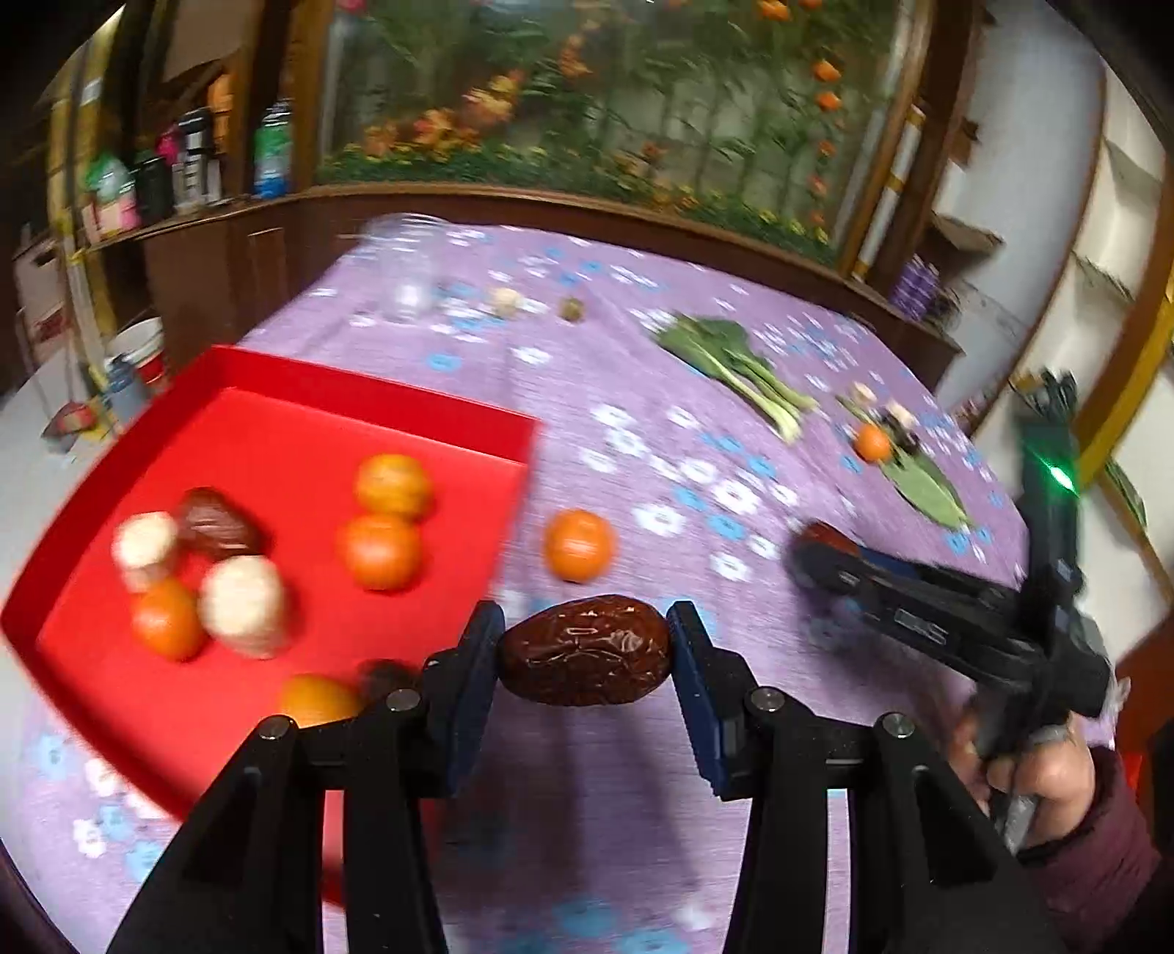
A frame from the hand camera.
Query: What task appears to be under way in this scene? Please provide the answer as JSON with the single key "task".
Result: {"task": "Picking up food items from the table with hand-held grippers, apparently to sort or place them in the box."}
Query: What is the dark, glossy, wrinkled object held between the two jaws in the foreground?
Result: It appears to be a dried date.
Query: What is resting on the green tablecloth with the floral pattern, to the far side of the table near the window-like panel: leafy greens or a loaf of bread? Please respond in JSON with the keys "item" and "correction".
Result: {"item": "leafy greens", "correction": "The floral tablecloth is purple, not green."}
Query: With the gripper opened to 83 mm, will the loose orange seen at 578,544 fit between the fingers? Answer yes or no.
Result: Yes.
